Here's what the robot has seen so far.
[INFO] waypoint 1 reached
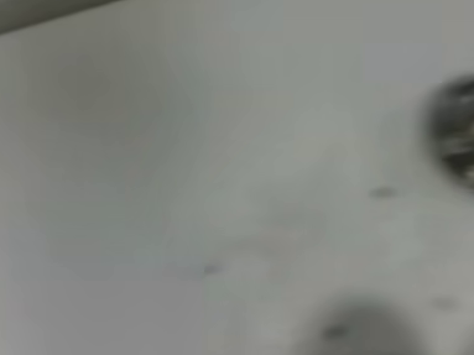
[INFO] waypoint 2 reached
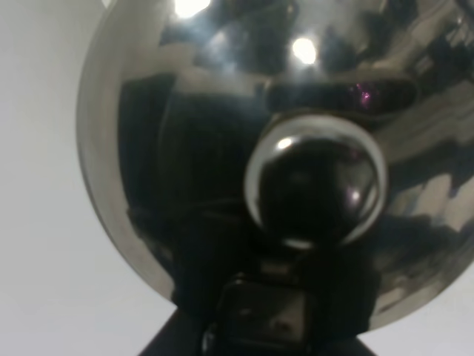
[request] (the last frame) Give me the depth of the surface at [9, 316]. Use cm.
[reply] 38.5 centimeters
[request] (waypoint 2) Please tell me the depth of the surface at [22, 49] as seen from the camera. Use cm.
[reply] 35.8 centimeters
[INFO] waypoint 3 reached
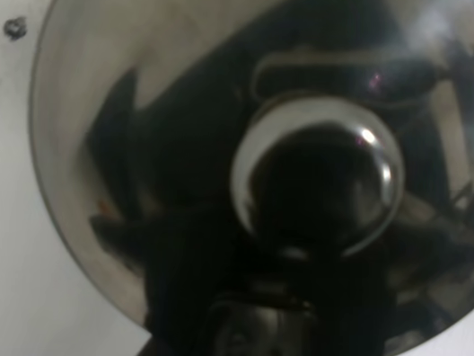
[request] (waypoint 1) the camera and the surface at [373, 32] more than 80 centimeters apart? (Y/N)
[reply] N
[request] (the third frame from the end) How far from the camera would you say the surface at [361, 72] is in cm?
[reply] 55.9 centimeters
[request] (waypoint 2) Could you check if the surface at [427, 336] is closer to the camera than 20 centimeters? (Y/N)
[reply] N
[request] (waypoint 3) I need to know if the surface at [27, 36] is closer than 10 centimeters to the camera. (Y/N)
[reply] N
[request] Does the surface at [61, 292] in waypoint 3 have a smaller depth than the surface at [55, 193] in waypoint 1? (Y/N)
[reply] Y
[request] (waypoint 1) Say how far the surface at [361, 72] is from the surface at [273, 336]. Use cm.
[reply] 20.4 centimeters
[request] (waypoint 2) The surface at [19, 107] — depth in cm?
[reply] 36.6 centimeters
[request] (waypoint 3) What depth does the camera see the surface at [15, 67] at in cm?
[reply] 19.3 centimeters
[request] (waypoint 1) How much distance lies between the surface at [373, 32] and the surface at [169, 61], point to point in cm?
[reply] 15.6 centimeters
